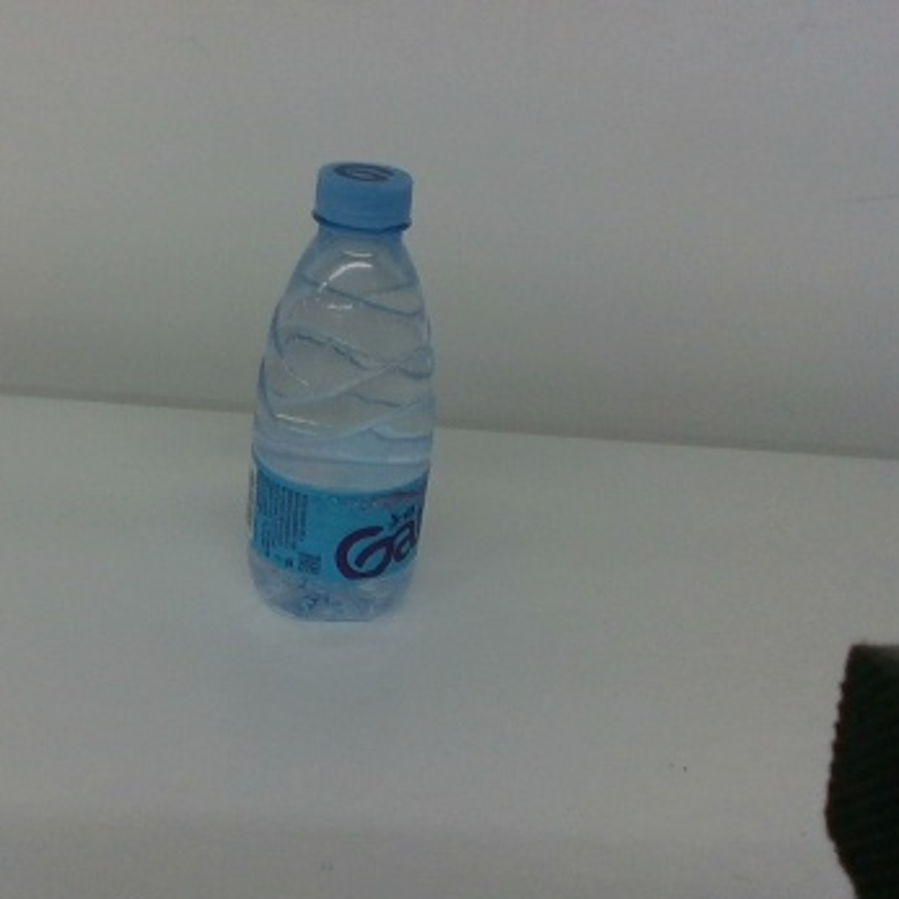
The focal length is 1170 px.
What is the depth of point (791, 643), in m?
0.471
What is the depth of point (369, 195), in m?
0.365
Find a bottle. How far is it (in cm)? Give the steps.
Position in the image: (343, 405)
Opposite edges: (257, 384), (433, 399)
Apparent span = √((433 - 257)² + (399 - 384)²) = 177 px
Physical span ≈ 6.1 cm
Depth = focal length × physical span / apparent span = 1170 × 6.1 / 177 = 40.3 cm
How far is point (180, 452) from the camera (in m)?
0.570
